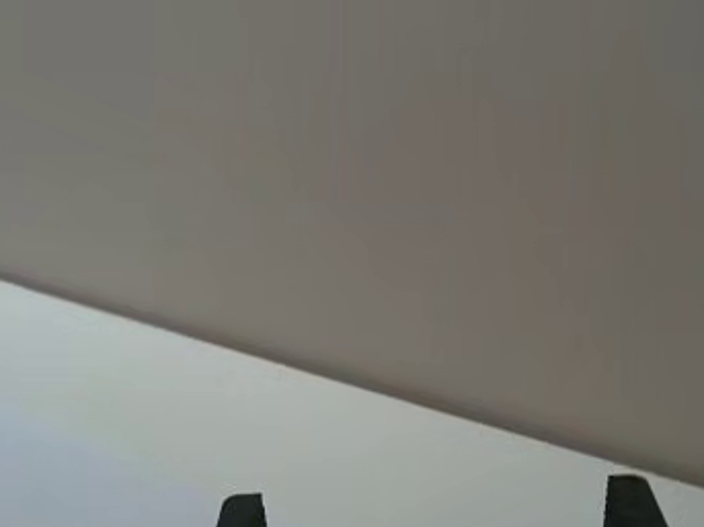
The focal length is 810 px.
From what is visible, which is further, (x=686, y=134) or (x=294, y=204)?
(x=294, y=204)

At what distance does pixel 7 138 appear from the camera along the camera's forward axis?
547 millimetres

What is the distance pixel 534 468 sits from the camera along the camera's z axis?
1.337 feet

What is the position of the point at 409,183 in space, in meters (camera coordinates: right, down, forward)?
(0.032, -0.044, 0.445)

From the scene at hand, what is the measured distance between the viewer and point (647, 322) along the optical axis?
0.41m

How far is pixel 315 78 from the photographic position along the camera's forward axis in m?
0.45

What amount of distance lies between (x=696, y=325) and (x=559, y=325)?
7.2cm

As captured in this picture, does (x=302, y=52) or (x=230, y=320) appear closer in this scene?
(x=302, y=52)

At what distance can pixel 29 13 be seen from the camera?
1.683ft

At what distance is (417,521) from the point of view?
1.219ft

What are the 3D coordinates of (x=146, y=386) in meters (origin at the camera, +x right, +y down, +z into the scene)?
(-0.116, 0.070, 0.466)

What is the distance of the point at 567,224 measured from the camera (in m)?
0.42

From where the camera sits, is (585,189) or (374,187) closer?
(585,189)

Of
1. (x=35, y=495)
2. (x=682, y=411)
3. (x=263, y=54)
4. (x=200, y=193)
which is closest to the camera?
(x=35, y=495)

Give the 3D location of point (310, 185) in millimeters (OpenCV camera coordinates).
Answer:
(-23, -44, 469)

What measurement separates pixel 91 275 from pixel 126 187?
7.1 centimetres

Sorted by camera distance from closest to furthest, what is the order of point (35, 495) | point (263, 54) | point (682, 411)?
point (35, 495), point (682, 411), point (263, 54)

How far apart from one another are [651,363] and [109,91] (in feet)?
1.17

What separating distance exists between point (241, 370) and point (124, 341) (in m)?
0.08

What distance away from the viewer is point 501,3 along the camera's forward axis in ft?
1.32

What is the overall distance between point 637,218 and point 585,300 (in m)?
0.05

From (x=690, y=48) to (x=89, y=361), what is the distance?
1.217 feet

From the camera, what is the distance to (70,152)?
52.9cm
